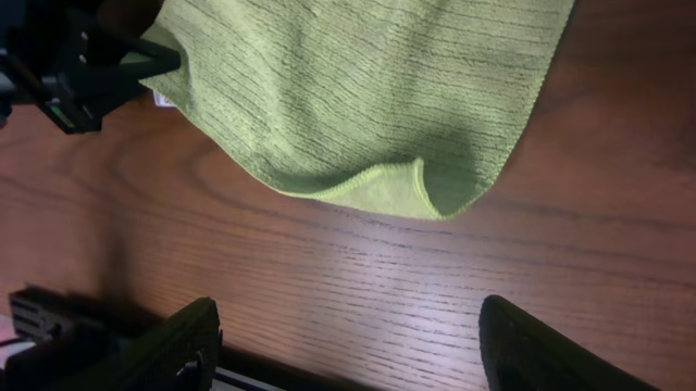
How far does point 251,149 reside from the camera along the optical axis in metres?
0.267

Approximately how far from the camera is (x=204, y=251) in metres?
0.315

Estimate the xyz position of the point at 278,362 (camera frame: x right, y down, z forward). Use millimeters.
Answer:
(-55, 141, 294)

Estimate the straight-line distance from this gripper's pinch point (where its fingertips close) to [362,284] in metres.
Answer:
0.156

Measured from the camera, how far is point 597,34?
168mm

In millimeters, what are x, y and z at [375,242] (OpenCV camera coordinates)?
(21, 33, 238)

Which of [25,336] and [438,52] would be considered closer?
[438,52]

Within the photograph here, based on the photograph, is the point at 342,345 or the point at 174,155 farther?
the point at 174,155

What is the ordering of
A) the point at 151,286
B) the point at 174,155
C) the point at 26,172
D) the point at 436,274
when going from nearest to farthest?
1. the point at 436,274
2. the point at 174,155
3. the point at 151,286
4. the point at 26,172

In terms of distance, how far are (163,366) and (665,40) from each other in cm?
22.6

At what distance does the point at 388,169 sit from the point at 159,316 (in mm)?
313

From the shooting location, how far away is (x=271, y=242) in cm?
27.9

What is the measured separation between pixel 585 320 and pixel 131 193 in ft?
1.267

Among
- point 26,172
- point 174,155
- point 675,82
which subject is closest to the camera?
point 675,82

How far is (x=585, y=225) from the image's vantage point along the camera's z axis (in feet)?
0.598

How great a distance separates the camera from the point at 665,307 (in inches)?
6.78

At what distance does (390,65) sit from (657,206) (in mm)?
156

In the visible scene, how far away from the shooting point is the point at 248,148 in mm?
268

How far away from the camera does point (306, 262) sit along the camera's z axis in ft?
0.875

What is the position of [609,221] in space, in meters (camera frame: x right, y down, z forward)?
(0.134, 0.014, 0.177)

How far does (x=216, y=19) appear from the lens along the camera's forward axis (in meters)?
0.267

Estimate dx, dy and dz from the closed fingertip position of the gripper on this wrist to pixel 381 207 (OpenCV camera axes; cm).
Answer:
(2.0, -2.7, 10.1)

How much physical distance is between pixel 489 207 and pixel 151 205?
30.2 centimetres

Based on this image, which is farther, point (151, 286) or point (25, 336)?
point (25, 336)

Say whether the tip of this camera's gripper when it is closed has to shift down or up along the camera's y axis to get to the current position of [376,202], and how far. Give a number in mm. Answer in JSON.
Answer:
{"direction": "up", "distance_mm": 30}

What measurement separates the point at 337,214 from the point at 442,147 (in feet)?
0.280

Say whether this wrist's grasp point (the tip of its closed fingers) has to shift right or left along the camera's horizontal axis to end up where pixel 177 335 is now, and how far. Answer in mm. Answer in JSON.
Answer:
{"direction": "left", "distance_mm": 34}
